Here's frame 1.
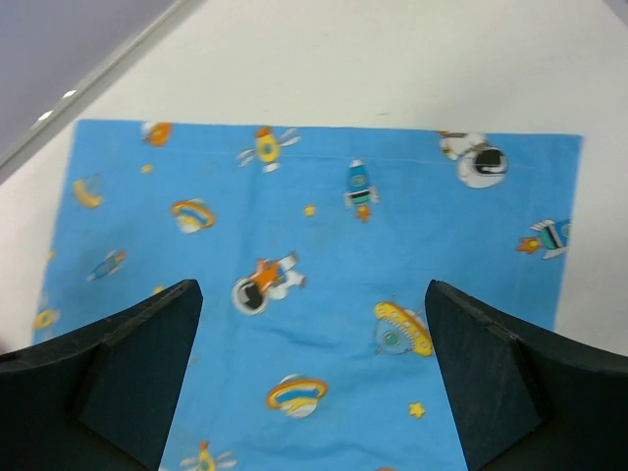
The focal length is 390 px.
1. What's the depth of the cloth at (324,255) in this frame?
344 millimeters
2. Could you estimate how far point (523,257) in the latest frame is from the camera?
283 millimeters
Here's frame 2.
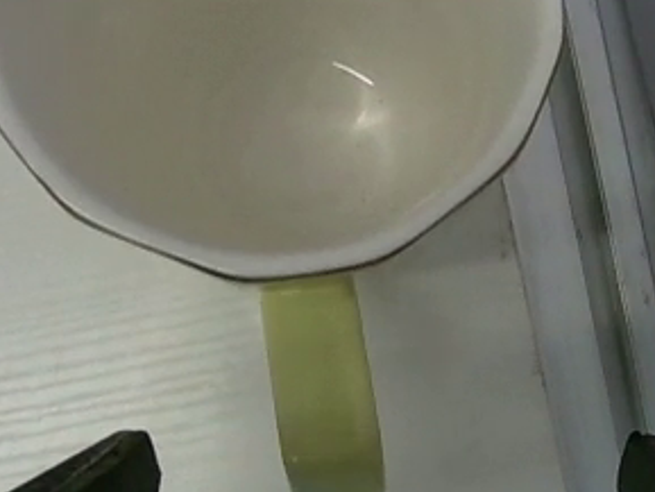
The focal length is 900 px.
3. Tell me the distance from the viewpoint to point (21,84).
122 millimeters
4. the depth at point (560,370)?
232 millimeters
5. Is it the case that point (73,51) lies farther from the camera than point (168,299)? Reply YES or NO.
NO
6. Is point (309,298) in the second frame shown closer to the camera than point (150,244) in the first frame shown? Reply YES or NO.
YES
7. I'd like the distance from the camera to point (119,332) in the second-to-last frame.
92 millimeters
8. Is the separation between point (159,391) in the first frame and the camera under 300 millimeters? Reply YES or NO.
YES
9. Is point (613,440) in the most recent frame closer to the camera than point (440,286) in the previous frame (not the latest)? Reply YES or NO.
NO
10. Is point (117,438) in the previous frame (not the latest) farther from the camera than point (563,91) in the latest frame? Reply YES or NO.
NO
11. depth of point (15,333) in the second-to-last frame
498 millimeters
